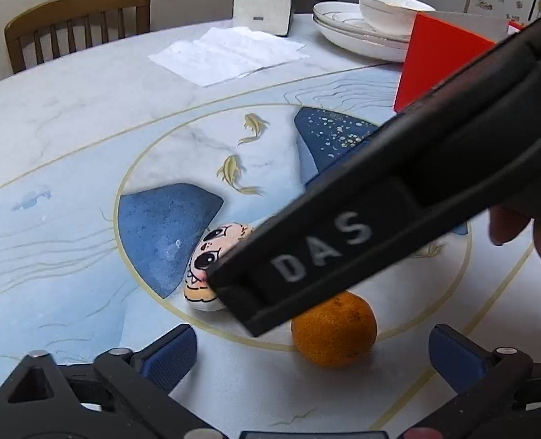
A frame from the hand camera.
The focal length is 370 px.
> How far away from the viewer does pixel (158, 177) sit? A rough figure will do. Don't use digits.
Ten inches.
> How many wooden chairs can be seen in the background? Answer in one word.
One
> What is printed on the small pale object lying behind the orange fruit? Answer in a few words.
A cartoon animal face
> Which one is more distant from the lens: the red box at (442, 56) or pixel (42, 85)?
Pixel (42, 85).
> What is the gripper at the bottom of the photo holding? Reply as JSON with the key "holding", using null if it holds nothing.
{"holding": null}
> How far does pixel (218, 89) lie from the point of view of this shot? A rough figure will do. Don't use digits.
Fifteen inches.
